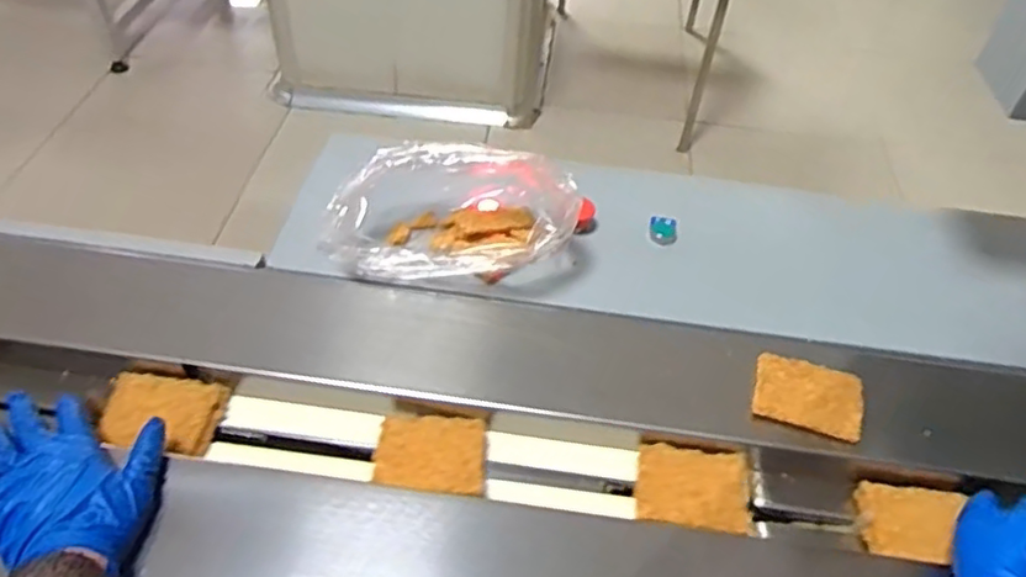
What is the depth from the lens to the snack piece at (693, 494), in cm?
62.1
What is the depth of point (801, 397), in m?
0.65
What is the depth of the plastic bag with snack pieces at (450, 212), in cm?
77.7
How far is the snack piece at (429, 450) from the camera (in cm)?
62.9
